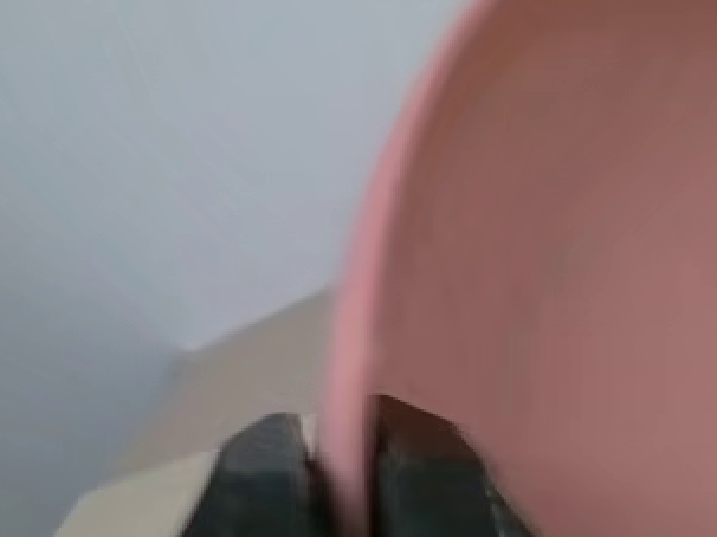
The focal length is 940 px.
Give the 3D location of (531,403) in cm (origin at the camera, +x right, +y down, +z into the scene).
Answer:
(2.3, 1.8, 12.8)

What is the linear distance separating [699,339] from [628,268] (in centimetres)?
1.9

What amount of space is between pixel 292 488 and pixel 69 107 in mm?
815

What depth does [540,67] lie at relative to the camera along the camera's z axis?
134mm

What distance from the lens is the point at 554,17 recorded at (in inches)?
5.27

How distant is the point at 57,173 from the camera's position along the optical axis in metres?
0.873

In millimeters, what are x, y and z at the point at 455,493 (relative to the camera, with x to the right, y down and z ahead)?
(8, 18, 73)

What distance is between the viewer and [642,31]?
0.151 m

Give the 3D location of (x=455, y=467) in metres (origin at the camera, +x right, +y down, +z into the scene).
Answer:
(0.008, 0.016, 0.076)

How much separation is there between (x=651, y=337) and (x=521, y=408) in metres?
0.036

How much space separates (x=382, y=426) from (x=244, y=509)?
17 millimetres

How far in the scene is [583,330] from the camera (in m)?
0.141

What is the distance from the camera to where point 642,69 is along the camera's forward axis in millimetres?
153

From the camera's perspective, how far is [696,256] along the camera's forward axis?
0.538ft

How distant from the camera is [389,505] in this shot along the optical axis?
73mm

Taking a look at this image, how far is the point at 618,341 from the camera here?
14.6 cm
